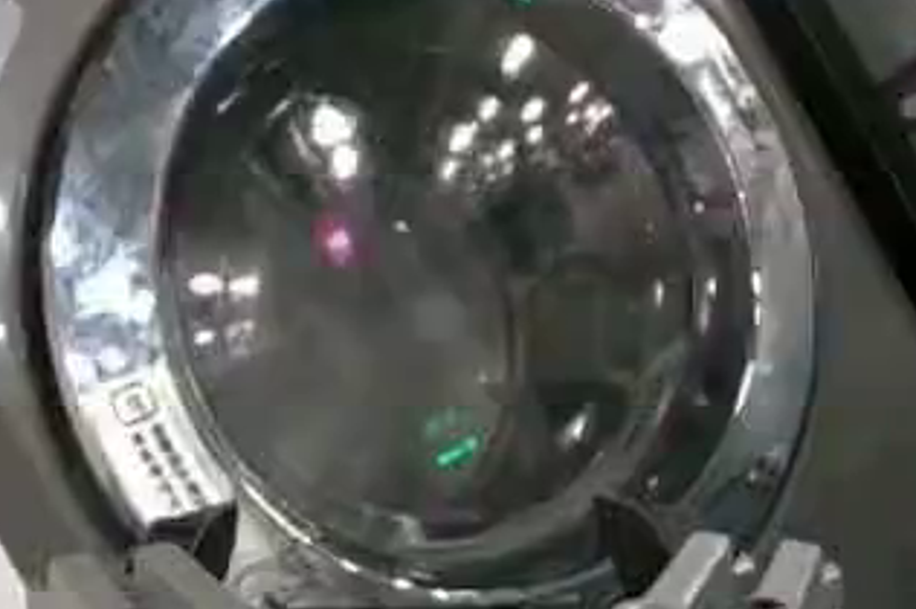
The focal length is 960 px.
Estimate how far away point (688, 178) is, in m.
0.692
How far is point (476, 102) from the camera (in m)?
0.698
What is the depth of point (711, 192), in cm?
68.8
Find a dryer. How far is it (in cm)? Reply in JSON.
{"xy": [247, 59], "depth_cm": 62.5}
